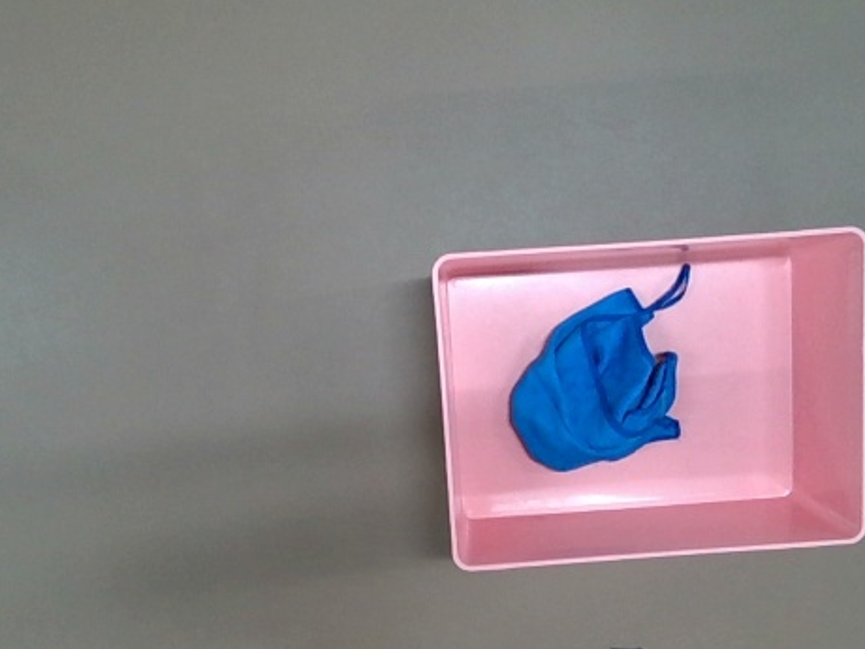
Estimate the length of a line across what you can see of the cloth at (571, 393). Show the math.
Actual size ≈ 14.9 cm
Edges: (509, 417), (674, 354)
Size in pixels = √((674 − 509)² + (417 − 354)²) = 177 px
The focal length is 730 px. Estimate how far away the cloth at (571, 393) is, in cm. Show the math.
Depth = focal length × actual size / size in pixels = 730 × 14.9 / 177 = 61.5 cm
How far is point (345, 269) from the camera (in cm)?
62.5
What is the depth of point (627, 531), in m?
0.606
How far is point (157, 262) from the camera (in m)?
0.624
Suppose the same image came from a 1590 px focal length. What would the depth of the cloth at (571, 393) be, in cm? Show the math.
Depth = focal length × actual size / size in pixels = 1590 × 14.9 / 177 = 133.8 cm
